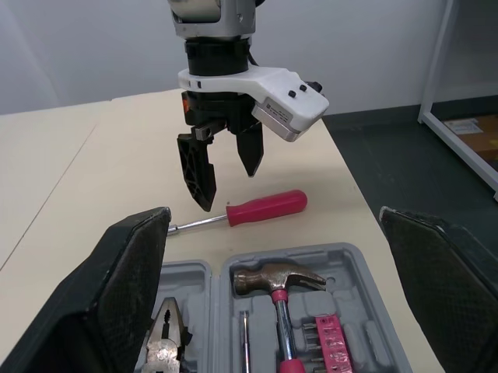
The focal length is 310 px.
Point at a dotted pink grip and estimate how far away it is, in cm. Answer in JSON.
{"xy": [332, 342], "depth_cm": 20.5}
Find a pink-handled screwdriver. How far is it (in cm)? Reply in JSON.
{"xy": [289, 202], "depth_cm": 31.8}
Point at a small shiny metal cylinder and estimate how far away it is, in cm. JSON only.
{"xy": [284, 328], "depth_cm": 21.7}
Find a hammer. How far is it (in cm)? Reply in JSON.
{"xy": [274, 277], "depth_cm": 24.8}
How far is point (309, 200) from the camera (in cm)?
33.7
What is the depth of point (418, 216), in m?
0.083
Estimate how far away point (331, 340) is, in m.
0.206
